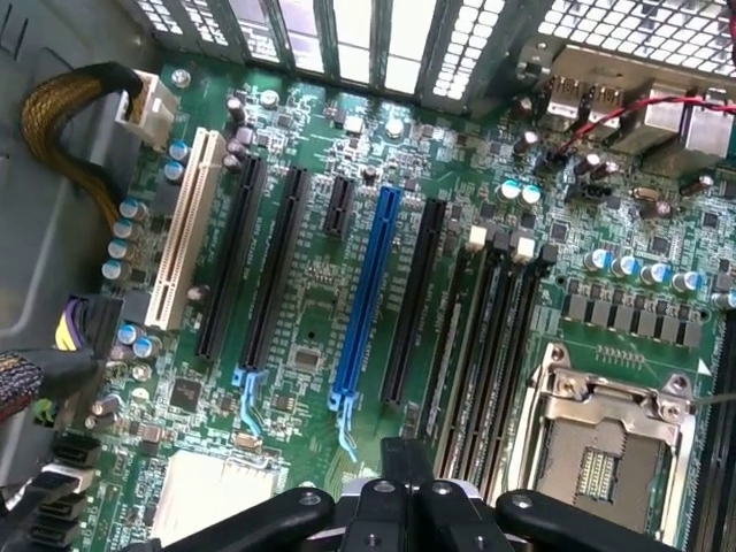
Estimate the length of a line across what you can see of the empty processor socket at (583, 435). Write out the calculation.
True size ≈ 7.7 cm
Edge pixels: (521, 420), (688, 462)
Size in pixels = √((688 - 521)² + (462 - 420)²) = 172 px
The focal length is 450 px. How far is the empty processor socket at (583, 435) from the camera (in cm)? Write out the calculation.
Depth = focal length · true size / size in pixels = 450 · 7.7 / 172 = 20.1 cm
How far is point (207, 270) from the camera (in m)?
0.200
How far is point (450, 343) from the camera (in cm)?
19.8
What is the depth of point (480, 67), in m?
0.167
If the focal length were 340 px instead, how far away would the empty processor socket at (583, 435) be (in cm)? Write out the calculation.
Depth = focal length · true size / size in pixels = 340 · 7.7 / 172 = 15.2 cm
